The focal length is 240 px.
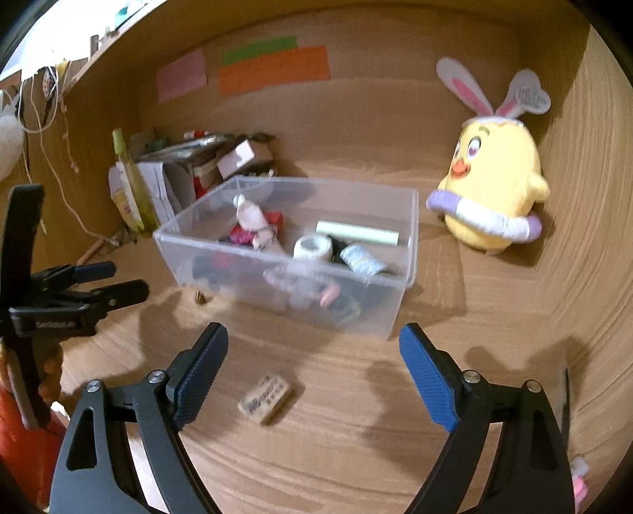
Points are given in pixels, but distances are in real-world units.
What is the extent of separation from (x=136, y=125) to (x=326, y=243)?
1.874 feet

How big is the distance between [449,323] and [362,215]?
6.78 inches

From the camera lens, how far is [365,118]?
13.24 inches

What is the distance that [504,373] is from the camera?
0.480 feet

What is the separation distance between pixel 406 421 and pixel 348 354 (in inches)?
2.96

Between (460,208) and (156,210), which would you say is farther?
(156,210)

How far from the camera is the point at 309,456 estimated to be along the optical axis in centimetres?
12.6

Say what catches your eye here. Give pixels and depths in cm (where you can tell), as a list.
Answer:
- small eraser [265, 399]: 15.4 cm
- clear plastic bin [276, 276]
- yellow plush chick [494, 185]: 20.1 cm
- tape roll [312, 246]: 25.0 cm
- pale green stick [356, 233]: 30.6 cm

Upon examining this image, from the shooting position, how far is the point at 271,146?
411 millimetres

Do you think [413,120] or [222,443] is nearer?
[222,443]

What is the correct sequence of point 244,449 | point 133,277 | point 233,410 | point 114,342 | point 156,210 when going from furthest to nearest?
point 156,210 > point 133,277 > point 114,342 > point 233,410 > point 244,449

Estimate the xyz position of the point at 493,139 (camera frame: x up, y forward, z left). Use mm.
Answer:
(139, 193, -204)

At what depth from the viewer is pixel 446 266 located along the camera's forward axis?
262 mm

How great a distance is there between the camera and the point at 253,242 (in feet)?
0.88

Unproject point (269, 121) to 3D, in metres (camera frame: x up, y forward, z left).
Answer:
(0.252, 0.381, 0.076)

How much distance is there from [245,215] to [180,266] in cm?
10.9

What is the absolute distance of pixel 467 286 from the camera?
0.760ft

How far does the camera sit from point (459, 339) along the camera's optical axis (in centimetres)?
18.4
